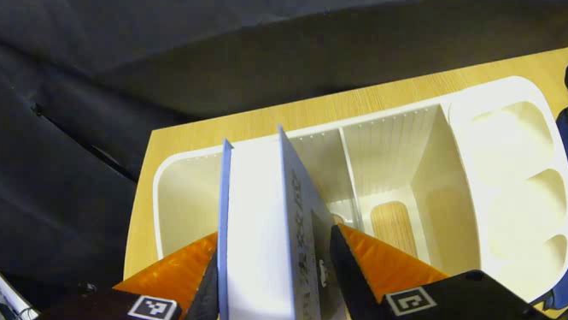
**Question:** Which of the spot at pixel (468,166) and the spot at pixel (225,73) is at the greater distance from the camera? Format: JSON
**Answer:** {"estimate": "spot at pixel (225,73)"}

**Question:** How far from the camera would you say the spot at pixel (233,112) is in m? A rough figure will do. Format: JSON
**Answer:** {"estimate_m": 0.48}

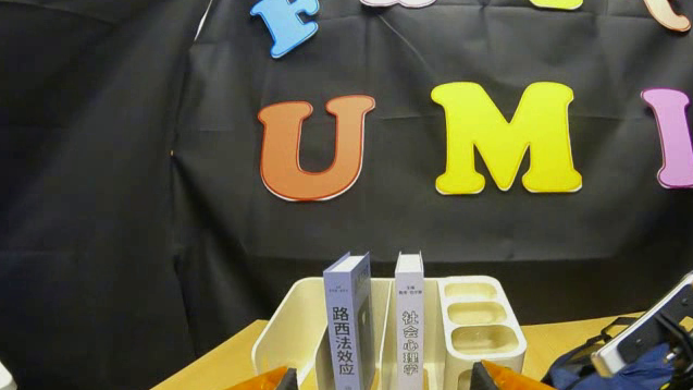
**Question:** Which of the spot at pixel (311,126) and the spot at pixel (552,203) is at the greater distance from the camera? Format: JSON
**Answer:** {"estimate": "spot at pixel (311,126)"}

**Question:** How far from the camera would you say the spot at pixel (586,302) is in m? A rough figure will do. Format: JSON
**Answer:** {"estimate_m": 0.61}

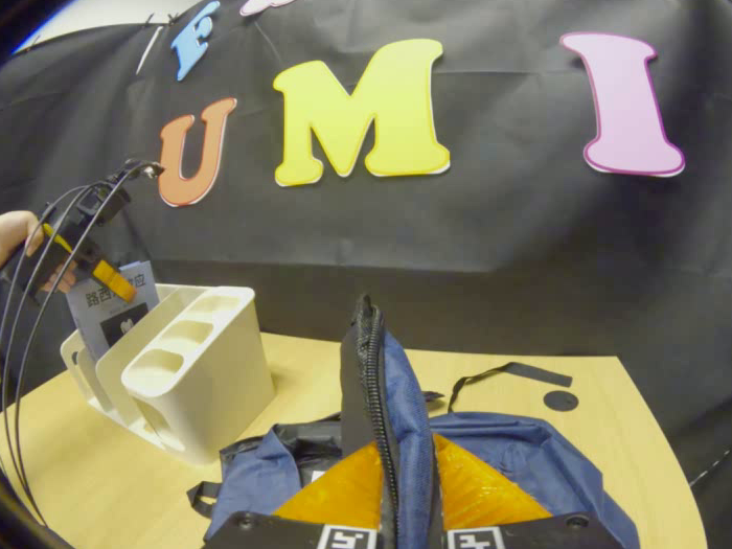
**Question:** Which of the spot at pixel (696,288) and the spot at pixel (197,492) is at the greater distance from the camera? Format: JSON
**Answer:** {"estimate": "spot at pixel (696,288)"}

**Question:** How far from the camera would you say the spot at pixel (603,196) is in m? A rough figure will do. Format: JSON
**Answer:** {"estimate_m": 0.40}

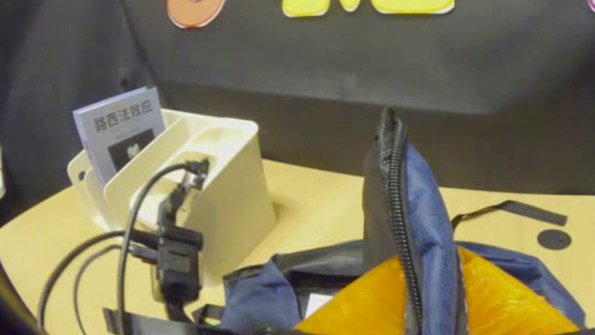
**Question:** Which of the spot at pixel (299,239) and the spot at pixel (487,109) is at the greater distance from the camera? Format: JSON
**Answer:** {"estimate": "spot at pixel (299,239)"}

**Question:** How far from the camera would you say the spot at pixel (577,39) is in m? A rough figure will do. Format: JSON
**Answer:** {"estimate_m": 0.34}

